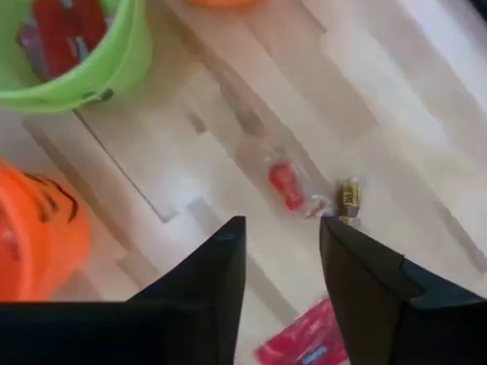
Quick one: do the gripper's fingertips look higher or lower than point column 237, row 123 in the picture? lower
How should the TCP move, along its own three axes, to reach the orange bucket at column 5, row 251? 23.7 centimetres left / 10.8 centimetres down / 15.6 centimetres forward
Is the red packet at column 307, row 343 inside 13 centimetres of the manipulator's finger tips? no
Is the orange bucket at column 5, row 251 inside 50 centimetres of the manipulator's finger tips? yes
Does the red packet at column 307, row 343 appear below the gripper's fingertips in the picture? yes
